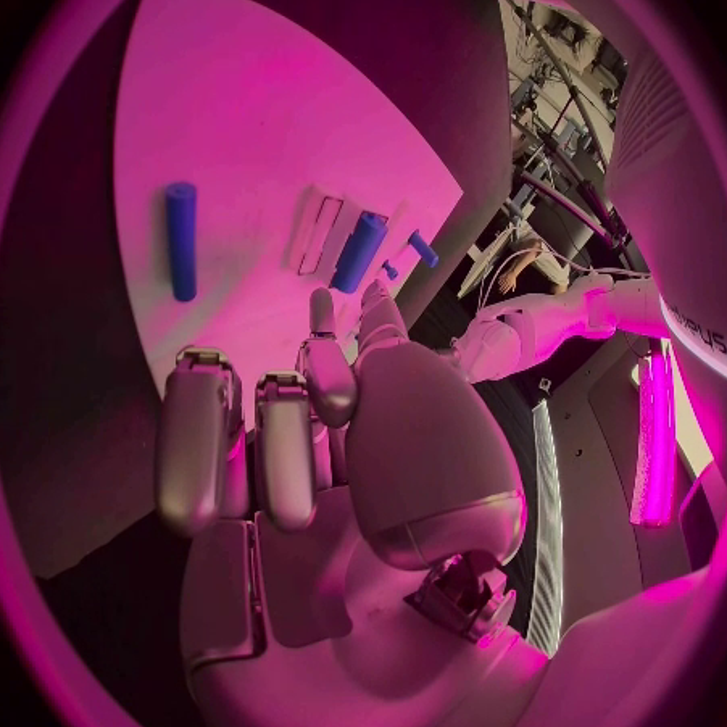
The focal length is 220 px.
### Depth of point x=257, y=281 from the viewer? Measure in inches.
5.7 in

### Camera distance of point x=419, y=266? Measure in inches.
16.2 in

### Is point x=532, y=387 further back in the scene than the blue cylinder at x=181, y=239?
yes

